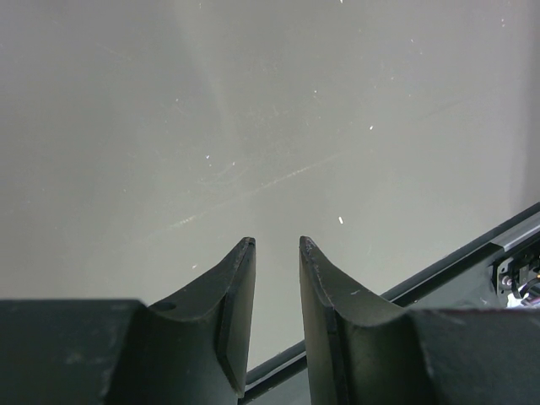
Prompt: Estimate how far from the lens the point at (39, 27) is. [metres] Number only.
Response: 0.186

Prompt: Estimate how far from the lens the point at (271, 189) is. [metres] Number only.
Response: 0.278

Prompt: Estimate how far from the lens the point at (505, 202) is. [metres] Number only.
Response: 0.411

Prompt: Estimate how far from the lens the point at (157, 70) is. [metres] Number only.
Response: 0.216

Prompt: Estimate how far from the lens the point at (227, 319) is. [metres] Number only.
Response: 0.065

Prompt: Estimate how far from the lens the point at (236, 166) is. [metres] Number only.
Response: 0.260

